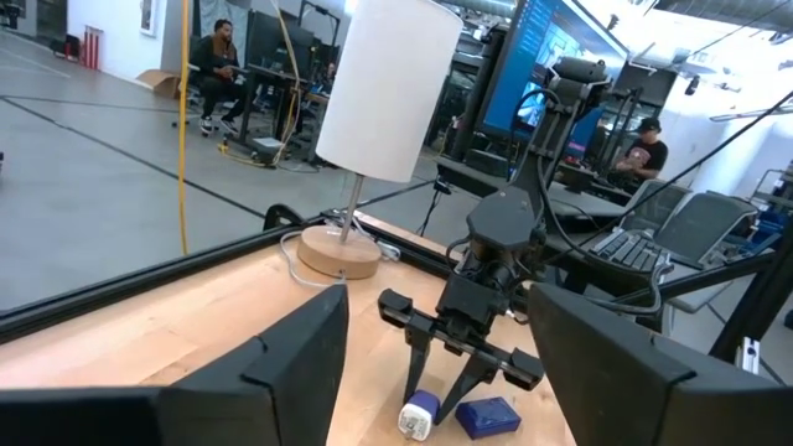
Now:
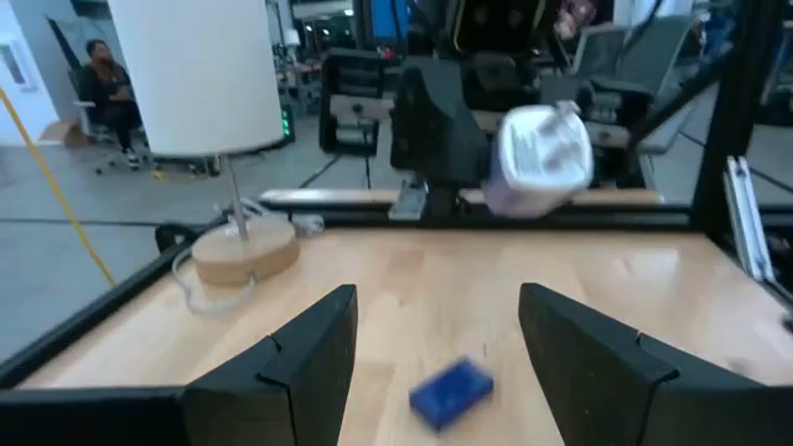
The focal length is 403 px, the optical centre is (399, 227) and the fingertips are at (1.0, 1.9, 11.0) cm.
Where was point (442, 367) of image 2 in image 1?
[482, 399]
